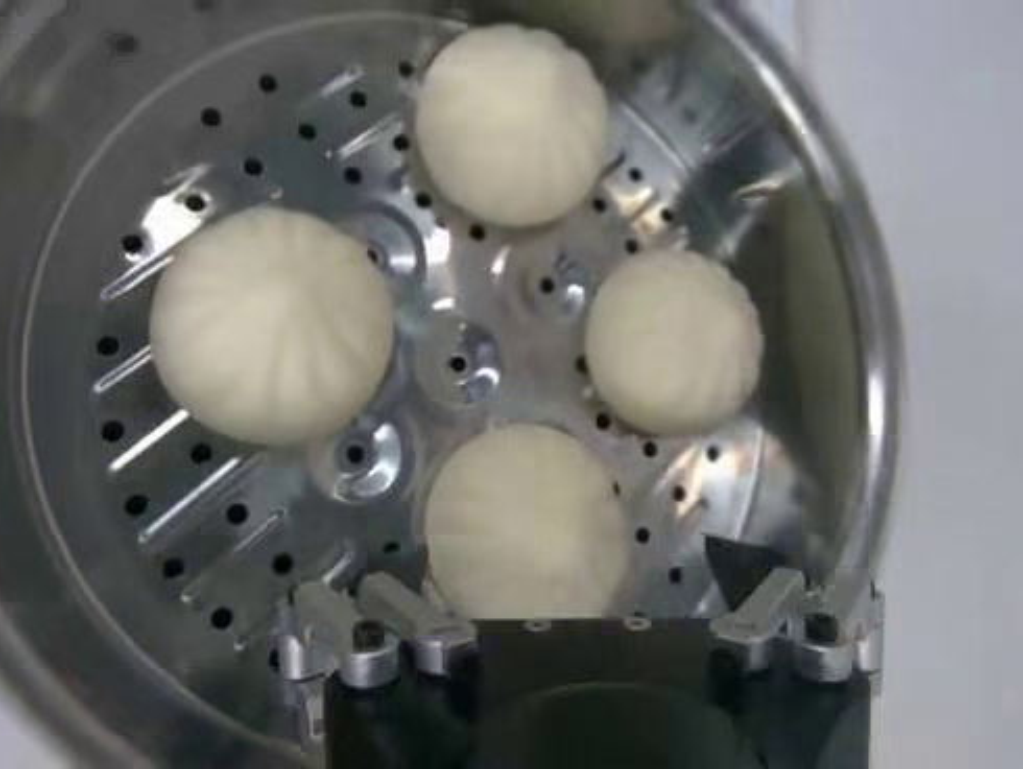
(1) Am I right that the cream-white steamed baozi @ <272, 318> is wider than 0.04 meters?
Solution: yes
(2) What distance separates the cream-white steamed baozi @ <272, 318> from the camera?
Solution: roughly 0.193 meters
